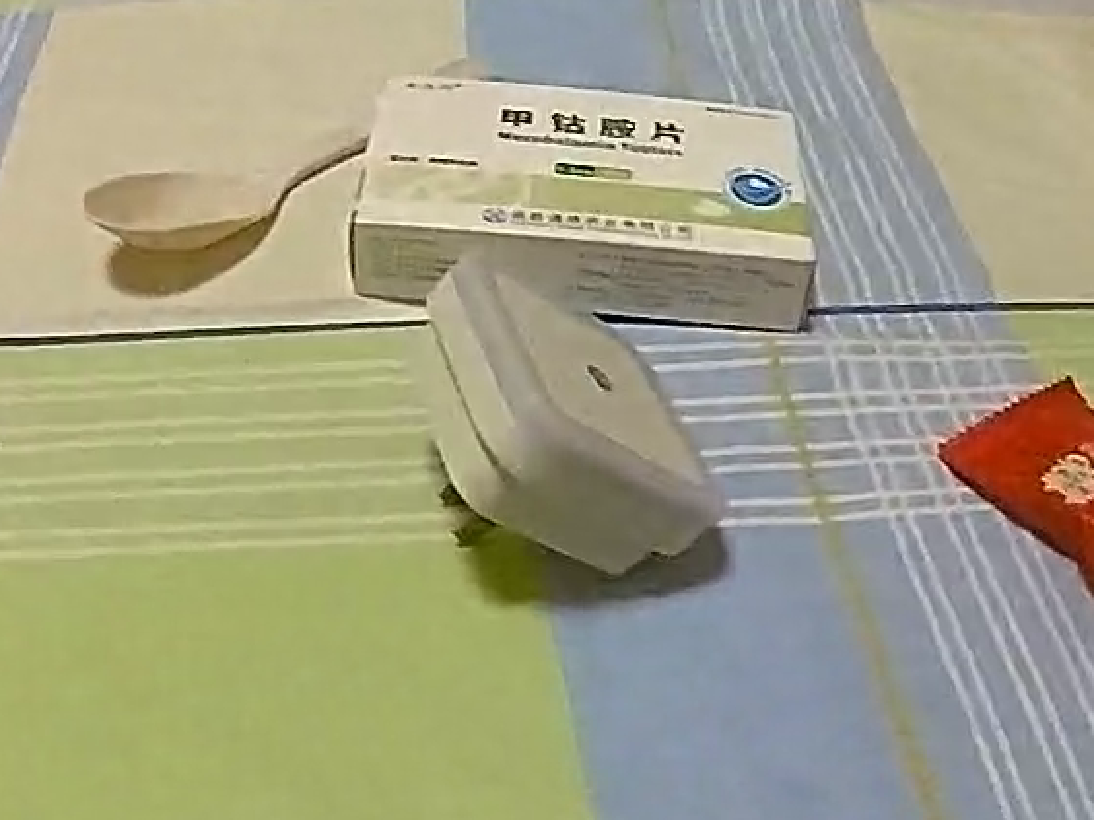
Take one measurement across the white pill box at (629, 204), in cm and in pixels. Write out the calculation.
Actual span ~ 11.8 cm
Endpoints: (359, 184), (810, 218)
Span in pixels = sqrt((810 - 359)**2 + (218 - 184)**2) = 452 px
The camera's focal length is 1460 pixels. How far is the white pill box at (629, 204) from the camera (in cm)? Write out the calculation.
Depth = focal length * actual span / span in pixels = 1460 * 11.8 / 452 = 38.1 cm
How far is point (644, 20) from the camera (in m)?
0.46
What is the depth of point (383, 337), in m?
0.36
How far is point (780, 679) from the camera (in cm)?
32.3
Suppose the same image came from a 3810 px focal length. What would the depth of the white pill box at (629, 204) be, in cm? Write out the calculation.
Depth = focal length * actual span / span in pixels = 3810 * 11.8 / 452 = 99.5 cm
